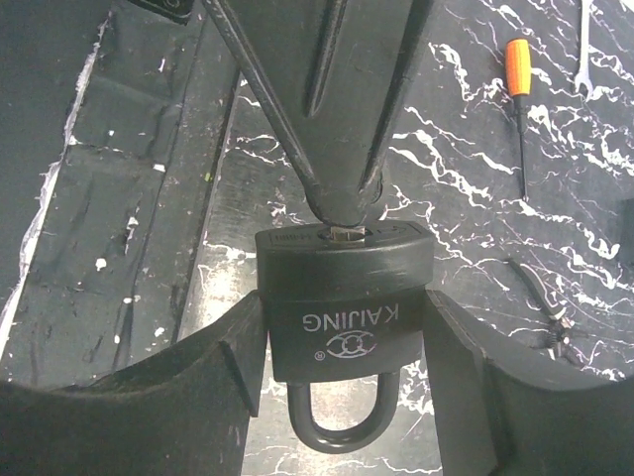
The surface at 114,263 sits 304 millimetres from the camera.
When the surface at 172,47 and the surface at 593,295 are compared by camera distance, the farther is the surface at 593,295.
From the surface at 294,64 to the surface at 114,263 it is 240 millimetres.
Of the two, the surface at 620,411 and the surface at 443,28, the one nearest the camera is the surface at 620,411.
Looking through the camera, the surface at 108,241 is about 303 millimetres away.
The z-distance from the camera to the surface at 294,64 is 112 millimetres.
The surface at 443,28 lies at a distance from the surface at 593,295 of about 377 millimetres.
